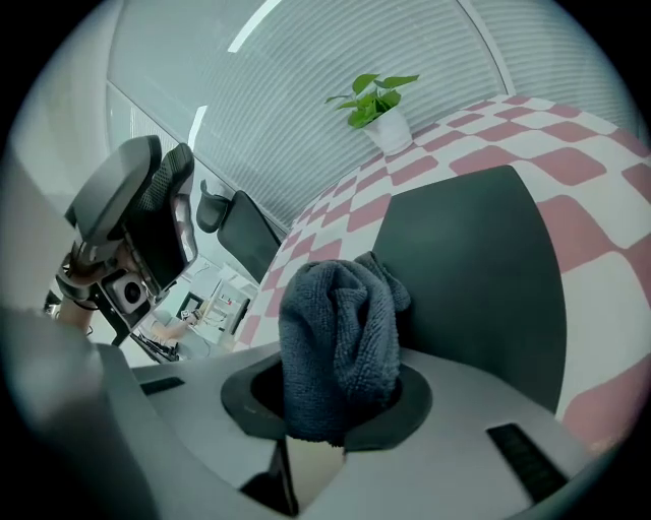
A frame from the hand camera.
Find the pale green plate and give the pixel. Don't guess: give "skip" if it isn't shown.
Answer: skip
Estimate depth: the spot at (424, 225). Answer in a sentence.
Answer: The spot at (424, 225) has a depth from the camera of 13.0cm.
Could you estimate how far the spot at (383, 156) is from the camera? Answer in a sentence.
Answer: The camera sees the spot at (383, 156) at a depth of 36.0cm.
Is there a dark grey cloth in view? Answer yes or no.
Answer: yes
